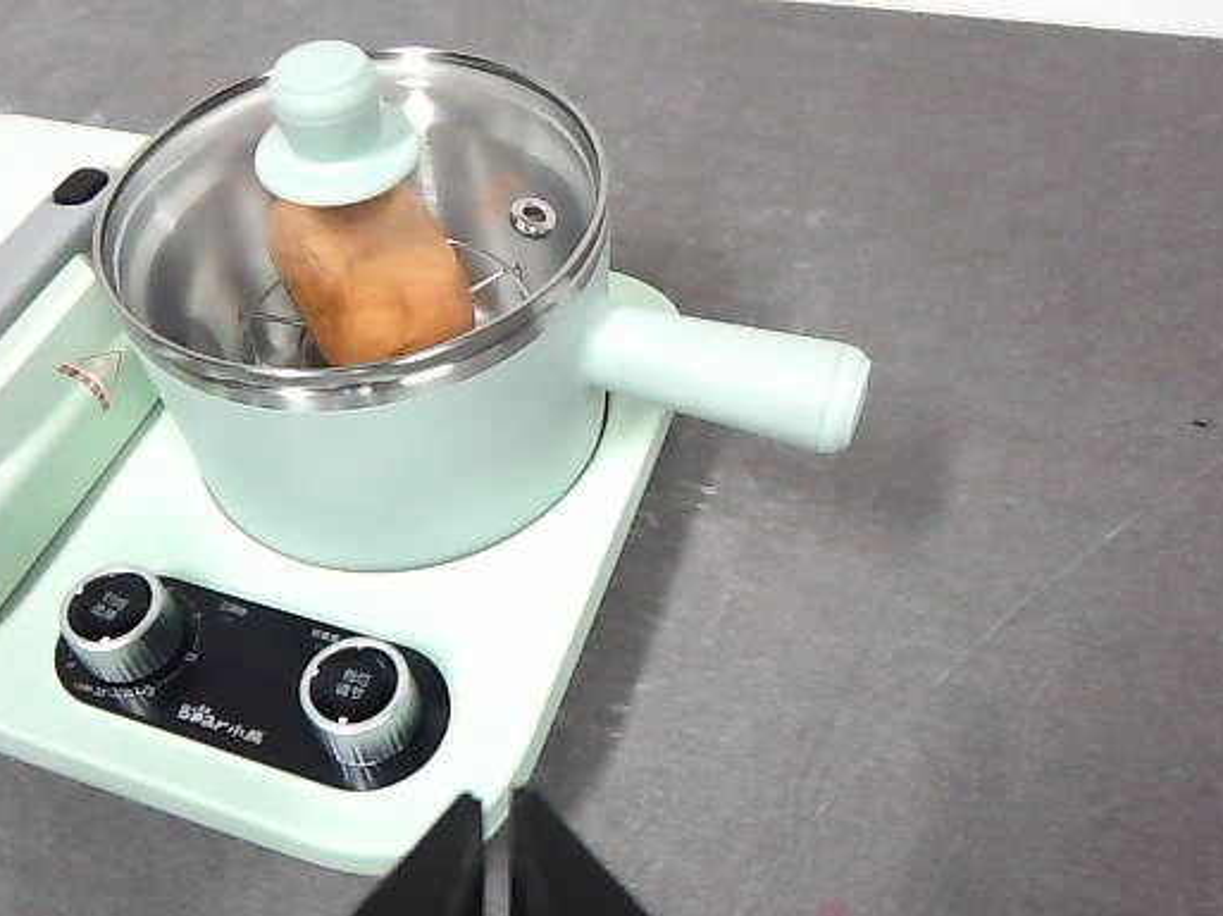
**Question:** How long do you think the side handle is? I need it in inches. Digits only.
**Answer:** 3.3

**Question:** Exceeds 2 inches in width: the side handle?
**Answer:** Nope

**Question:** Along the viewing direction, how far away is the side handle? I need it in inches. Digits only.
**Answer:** 12.5

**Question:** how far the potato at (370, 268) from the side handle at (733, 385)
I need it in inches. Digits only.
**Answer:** 4.5

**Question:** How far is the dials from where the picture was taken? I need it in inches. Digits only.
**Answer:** 12.3

